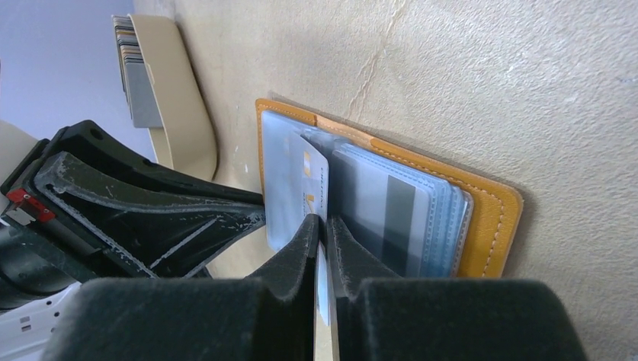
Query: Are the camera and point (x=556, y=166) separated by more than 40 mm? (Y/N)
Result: Y
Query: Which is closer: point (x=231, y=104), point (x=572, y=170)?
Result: Point (x=572, y=170).
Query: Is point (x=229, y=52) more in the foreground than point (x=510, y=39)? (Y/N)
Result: N
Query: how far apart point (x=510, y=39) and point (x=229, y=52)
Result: Roughly 208 mm.
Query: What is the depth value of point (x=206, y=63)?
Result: Depth: 296 mm.
